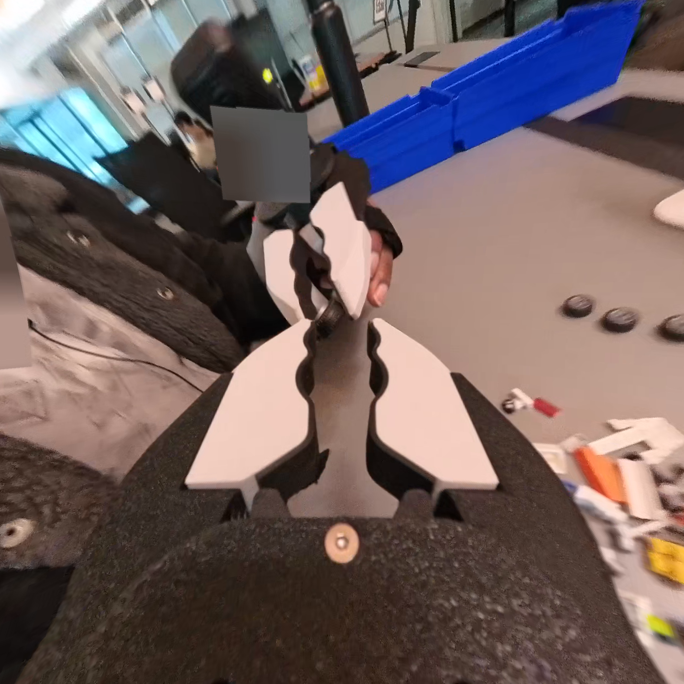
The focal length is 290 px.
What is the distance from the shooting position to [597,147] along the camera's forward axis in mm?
417

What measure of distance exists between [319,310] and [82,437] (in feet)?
0.602

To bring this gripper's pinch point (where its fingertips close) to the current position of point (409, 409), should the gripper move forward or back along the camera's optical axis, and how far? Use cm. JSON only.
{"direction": "back", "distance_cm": 6.3}

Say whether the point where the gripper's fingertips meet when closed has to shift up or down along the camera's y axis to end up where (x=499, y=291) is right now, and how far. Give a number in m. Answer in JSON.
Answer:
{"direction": "up", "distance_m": 0.047}

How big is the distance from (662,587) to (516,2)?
695.6 cm

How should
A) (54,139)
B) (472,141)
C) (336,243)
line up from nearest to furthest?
(336,243)
(472,141)
(54,139)

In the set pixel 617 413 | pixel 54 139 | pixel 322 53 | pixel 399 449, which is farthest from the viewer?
pixel 54 139

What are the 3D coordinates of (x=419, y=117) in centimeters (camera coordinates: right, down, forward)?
(14.3, -41.8, 53.4)

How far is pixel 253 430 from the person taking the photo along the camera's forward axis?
0.075 m

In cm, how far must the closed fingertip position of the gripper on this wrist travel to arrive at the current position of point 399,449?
8.3

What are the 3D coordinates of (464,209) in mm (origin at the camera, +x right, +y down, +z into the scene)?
(191, -208, 449)

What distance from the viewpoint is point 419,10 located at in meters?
4.784

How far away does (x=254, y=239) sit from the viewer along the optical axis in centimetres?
21.5

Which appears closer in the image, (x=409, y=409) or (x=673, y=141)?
(x=409, y=409)

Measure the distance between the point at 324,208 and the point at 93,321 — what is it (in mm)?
203

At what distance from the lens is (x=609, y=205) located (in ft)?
1.093

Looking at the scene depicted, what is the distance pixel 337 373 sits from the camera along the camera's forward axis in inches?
13.11

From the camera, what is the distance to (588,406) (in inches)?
8.33

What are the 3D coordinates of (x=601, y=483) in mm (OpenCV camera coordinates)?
(157, 85, 174)

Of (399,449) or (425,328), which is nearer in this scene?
(399,449)

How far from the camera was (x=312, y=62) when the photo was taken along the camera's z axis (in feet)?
7.767

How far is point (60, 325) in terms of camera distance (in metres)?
0.212

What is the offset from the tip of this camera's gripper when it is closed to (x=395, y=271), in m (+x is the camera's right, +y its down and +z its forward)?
(0.077, -0.093, 0.272)

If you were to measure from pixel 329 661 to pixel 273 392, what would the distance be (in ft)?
0.193

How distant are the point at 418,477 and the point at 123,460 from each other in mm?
244

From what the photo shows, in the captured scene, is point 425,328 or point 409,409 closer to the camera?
point 409,409

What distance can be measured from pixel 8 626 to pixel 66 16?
6.513 meters
